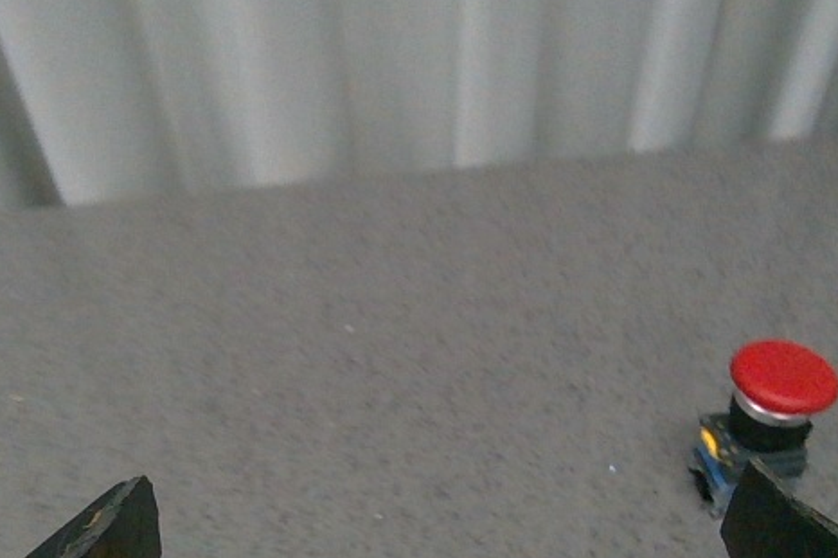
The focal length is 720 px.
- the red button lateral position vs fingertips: Right 15.2 cm.
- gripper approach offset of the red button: 15.5 cm.
